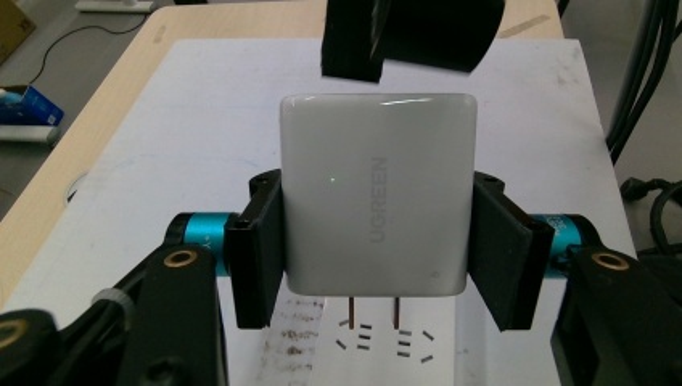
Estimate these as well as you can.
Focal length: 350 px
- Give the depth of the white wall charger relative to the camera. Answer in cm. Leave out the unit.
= 8.4
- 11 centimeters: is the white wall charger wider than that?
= No.
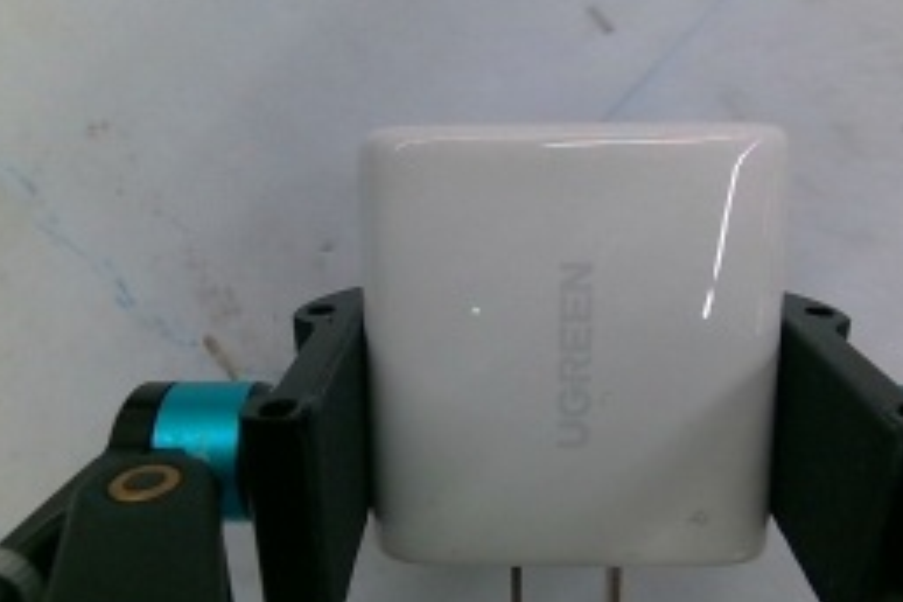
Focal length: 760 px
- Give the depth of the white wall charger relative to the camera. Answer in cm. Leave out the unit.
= 8.4
